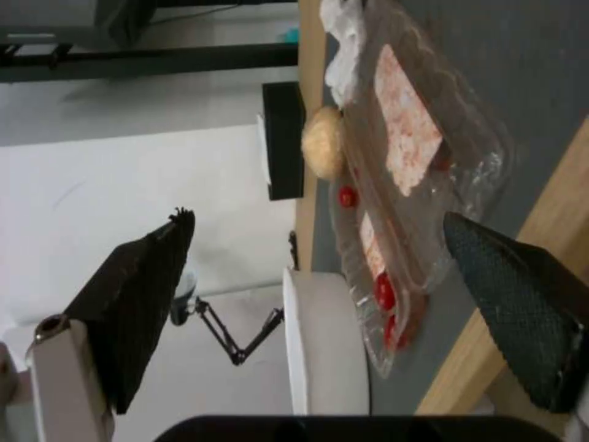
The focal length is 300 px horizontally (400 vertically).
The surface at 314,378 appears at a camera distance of 368 millimetres.
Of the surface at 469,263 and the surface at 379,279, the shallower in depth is the surface at 469,263.
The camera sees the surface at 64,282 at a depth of 1003 millimetres.
